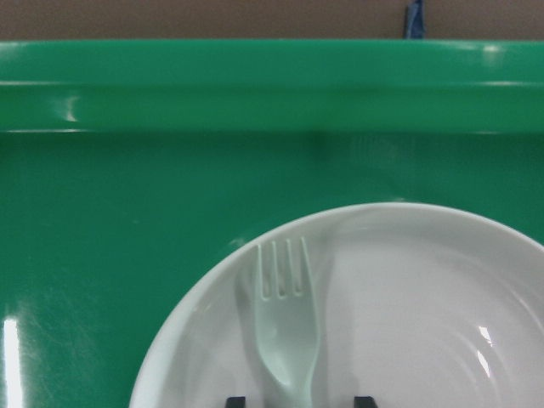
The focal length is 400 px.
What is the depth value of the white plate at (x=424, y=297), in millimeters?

approximately 151 millimeters

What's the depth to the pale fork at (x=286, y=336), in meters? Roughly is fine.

approximately 0.15 meters

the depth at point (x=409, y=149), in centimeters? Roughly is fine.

approximately 15 centimeters

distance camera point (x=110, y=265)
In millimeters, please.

approximately 155 millimeters

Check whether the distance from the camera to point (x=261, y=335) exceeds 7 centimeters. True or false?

true

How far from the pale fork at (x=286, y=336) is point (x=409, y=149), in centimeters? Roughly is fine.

approximately 8 centimeters

